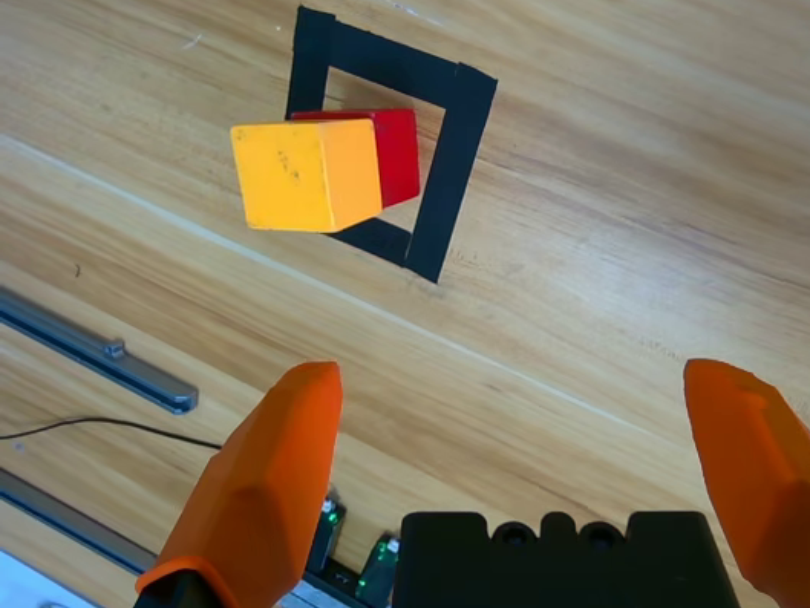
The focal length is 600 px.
The breadth of the yellow cube at pixel (308, 175) is about 3.8 cm.
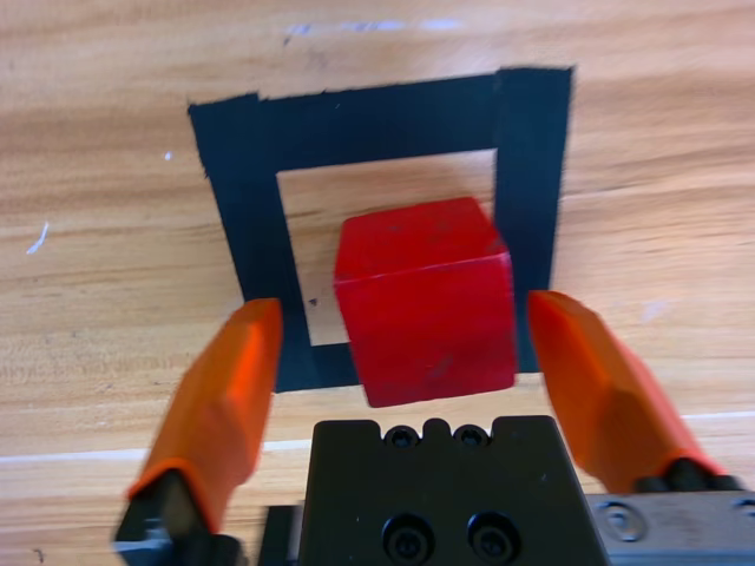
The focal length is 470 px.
The breadth of the red cube at pixel (422, 270) is about 3.9 cm.
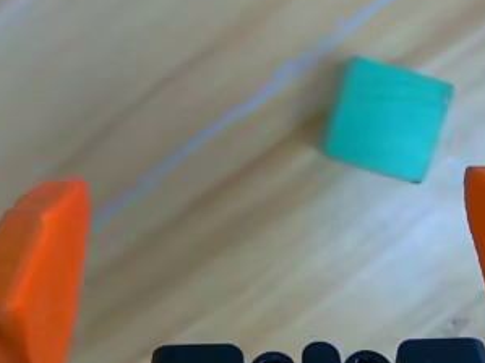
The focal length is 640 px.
The breadth of the teal-green cube at pixel (390, 107) is about 4.0 cm.
